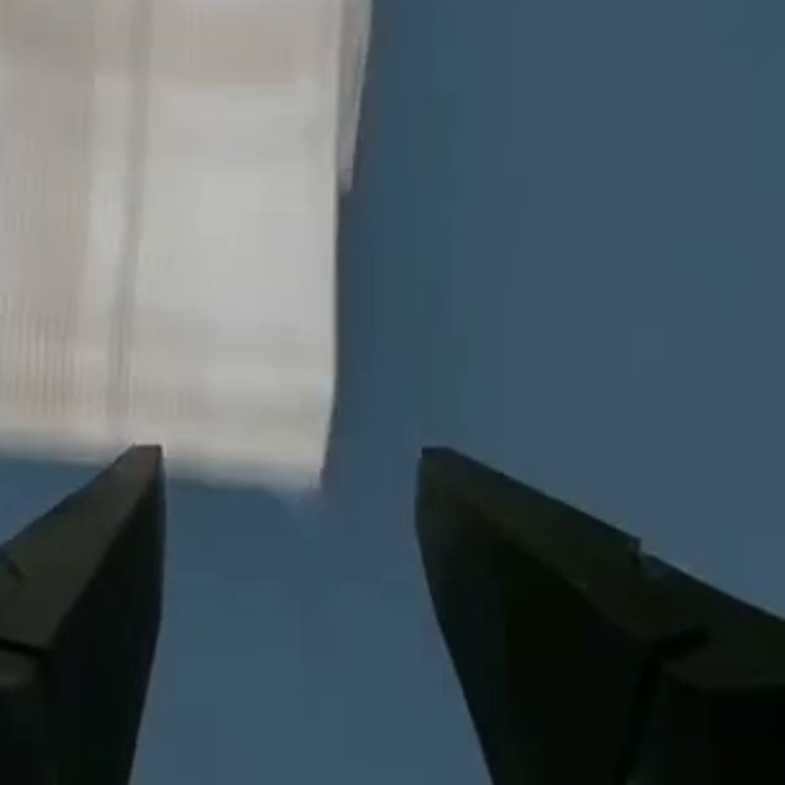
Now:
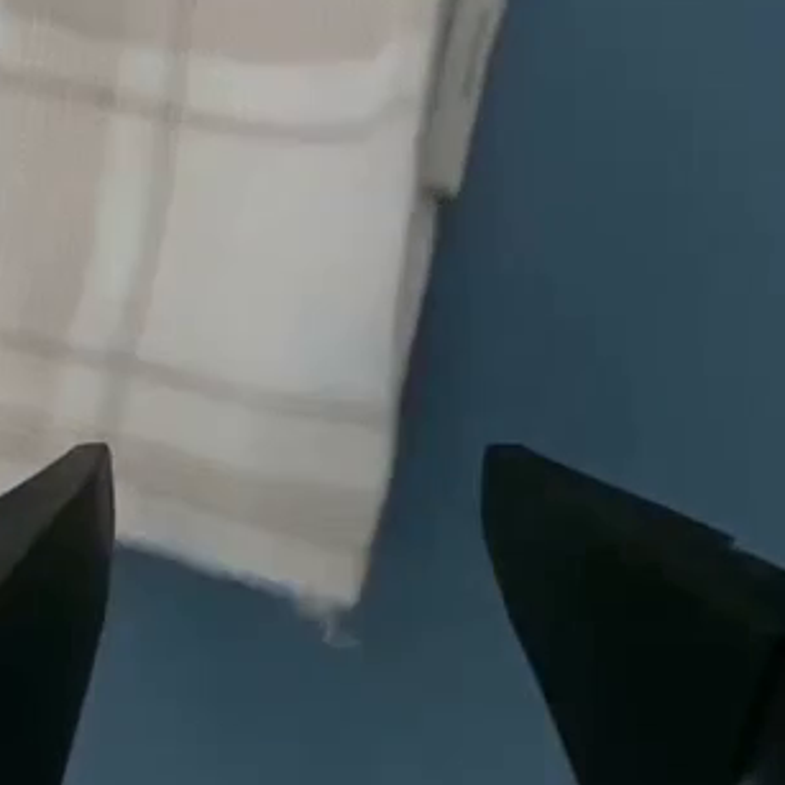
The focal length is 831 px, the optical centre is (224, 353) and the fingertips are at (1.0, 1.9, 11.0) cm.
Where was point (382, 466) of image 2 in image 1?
[325, 379]
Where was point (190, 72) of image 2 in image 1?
[151, 106]
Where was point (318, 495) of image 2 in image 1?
[280, 411]
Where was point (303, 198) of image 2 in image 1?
[248, 194]
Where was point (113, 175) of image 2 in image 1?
[98, 186]
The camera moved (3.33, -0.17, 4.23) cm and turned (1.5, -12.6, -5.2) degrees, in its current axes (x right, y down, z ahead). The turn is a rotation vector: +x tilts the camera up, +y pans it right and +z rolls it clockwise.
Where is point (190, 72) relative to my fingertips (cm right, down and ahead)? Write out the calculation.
Match in image 1: (151, 106)
Lens distortion: small
With the camera's turn undone = (151, 106) rotated by (-1.5, 12.6, 5.2) degrees = (356, 130)
Parallax in x = 356 - 190 = 166 px
Pixels from centre = 356 - 224 = 132 px
Depth = (focal length * move right - pixels from centre * move ahead) / parallax = (831 * 3.33 - 132 * 4.23) / 166 = (2767.23 - 558.36) / 166 = 2208.87 / 166 = 13.3 cm
Right of the camera = (x - centre x) * depth / focal length = (190 - 224) * 13.3 / 831 = -0.5 cm
Down from the camera = (y - centre y) * depth / focal length = (72 - 353) * 13.3 / 831 = -4.5 cm
Offset = (right, down, depth) - fingertips = (-0.5, -4.5, 13.3) - (1.0, 1.9, 11.0) = (-1.5, -6.4, 2.3) cm
Between the fingers? no
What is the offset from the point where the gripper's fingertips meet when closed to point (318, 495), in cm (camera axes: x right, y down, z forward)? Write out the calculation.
Match in image 1: (280, 411)
Lens distortion: small
With the camera's turn undone = (280, 411) rotated by (-1.5, 12.6, 5.2) degrees = (463, 449)
Parallax in x = 463 - 318 = 145 px
Pixels from centre = 463 - 224 = 239 px
Depth = (focal length * move right - pixels from centre * move ahead) / parallax = (831 * 3.33 - 239 * 4.23) / 145 = (2767.23 - 1010.97) / 145 = 1756.26 / 145 = 12.1 cm
Right of the camera = (x - centre x) * depth / focal length = (318 - 224) * 12.1 / 831 = 1.4 cm
Down from the camera = (y - centre y) * depth / focal length = (495 - 353) * 12.1 / 831 = 2.1 cm
Offset = (right, down, depth) - fingertips = (1.4, 2.1, 12.1) - (1.0, 1.9, 11.0) = (0.4, 0.2, 1.1) cm
Between the fingers? maybe
